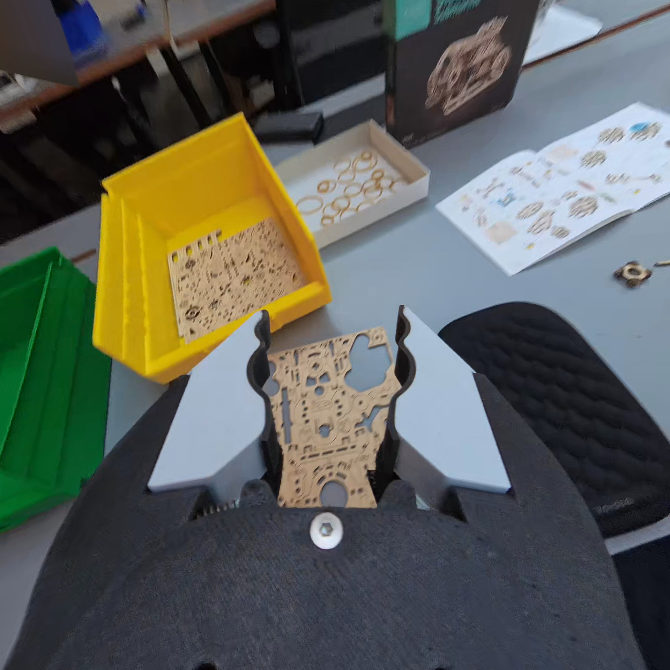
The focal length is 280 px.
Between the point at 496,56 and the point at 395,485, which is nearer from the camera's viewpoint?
the point at 395,485

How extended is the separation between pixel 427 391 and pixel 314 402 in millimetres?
208

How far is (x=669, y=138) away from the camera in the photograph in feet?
1.122

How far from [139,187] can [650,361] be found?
612 mm

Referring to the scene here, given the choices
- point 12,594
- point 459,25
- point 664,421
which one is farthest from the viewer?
point 459,25

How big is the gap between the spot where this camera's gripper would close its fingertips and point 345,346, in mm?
153

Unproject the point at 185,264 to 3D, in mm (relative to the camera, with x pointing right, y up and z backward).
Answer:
(-218, 103, -410)

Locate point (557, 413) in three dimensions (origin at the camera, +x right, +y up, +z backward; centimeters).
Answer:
(17.3, -6.1, -21.8)

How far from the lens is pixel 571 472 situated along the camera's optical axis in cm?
19.9

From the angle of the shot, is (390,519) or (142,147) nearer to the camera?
(390,519)

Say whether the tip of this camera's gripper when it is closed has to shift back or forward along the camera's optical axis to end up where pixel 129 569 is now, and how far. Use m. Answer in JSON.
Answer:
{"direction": "back", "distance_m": 0.107}

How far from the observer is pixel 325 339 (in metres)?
0.316

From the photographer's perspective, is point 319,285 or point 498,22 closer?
point 319,285

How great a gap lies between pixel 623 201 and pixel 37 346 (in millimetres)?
638

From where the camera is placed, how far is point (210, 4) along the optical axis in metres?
1.273

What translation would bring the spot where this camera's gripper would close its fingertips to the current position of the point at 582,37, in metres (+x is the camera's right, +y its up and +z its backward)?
(0.415, 0.483, -0.318)

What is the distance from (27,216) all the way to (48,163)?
1.406 ft

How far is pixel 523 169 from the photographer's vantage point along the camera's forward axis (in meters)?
0.347

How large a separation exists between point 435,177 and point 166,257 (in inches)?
16.38

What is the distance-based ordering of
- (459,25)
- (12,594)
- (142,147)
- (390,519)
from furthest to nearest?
1. (142,147)
2. (459,25)
3. (12,594)
4. (390,519)

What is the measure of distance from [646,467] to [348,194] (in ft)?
1.388

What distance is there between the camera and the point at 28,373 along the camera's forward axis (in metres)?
0.262

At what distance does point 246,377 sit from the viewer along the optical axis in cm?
9.0

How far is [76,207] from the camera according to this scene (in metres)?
1.682

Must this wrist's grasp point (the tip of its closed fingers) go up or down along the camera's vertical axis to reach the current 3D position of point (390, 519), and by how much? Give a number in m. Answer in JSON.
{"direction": "down", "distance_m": 0.048}

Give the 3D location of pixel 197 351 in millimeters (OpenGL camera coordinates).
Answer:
(-137, -17, -281)

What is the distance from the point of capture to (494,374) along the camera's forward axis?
24.1 cm
